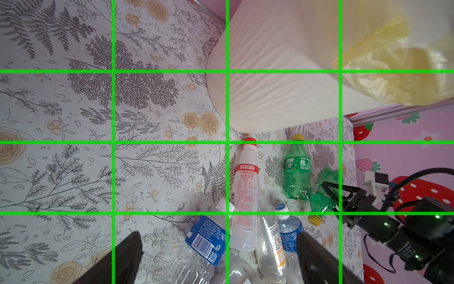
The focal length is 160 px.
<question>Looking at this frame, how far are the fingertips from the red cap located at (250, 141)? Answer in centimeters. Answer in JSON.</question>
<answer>{"result_cm": 27.4}</answer>
